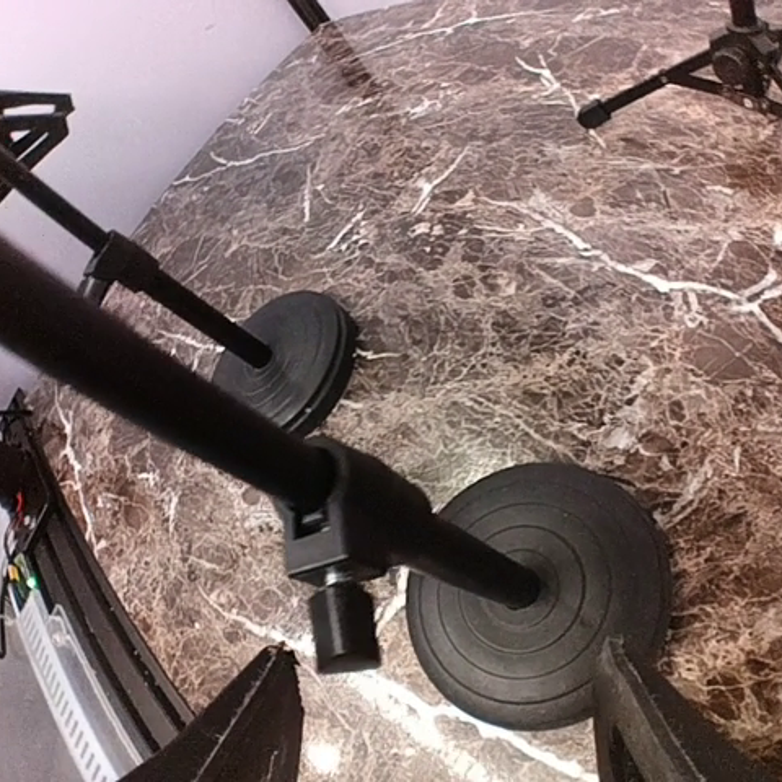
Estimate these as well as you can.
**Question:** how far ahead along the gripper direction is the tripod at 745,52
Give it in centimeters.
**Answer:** 23.1

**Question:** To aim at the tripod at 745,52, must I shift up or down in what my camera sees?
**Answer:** up

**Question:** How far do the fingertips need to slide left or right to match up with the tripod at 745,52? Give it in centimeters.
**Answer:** 16.2 right

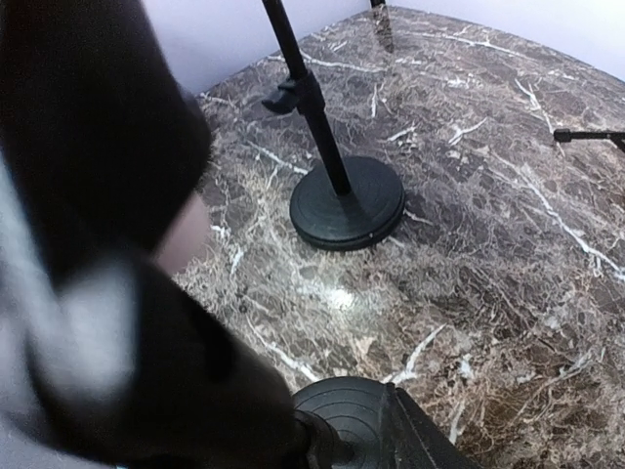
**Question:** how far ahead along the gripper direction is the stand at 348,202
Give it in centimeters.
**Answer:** 22.8

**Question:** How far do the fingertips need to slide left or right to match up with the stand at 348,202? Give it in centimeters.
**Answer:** 4.0 right

